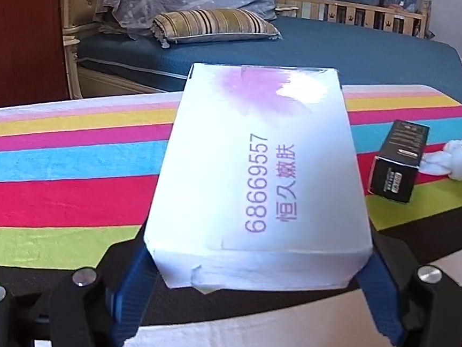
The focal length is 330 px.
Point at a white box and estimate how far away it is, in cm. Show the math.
Position in the image: (259, 173)
Edge pixels: (158, 177), (359, 176)
Size in pixels = √((359 - 158)² + (177 - 176)²) = 201 px
True size ≈ 6.4 cm
Distance from the camera = focal length × true size / size in pixels = 330 × 6.4 / 201 = 10.5 cm
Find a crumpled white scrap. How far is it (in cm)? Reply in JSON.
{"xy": [454, 157], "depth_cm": 28.8}
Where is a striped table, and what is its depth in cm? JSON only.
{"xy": [33, 184], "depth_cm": 25.9}
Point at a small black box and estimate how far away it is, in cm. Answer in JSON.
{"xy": [398, 168], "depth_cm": 25.3}
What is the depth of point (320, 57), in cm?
127.9
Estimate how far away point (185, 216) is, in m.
0.09
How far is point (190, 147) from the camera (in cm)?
10.7
